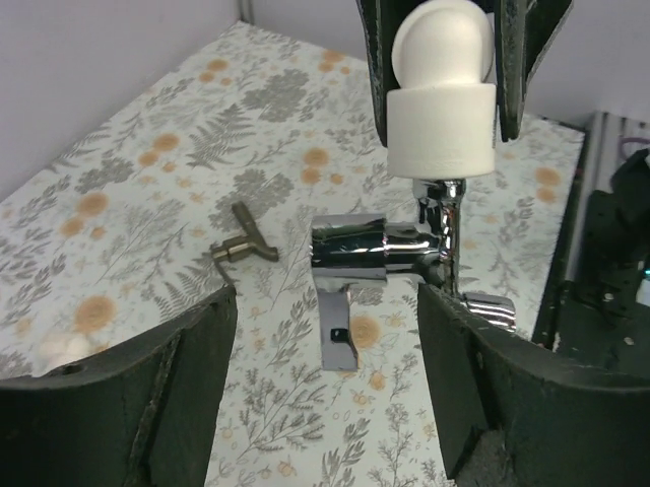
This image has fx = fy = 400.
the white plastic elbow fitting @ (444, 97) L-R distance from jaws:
Right: 4cm.
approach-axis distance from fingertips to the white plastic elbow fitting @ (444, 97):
3cm.
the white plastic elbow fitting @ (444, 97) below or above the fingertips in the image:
Above.
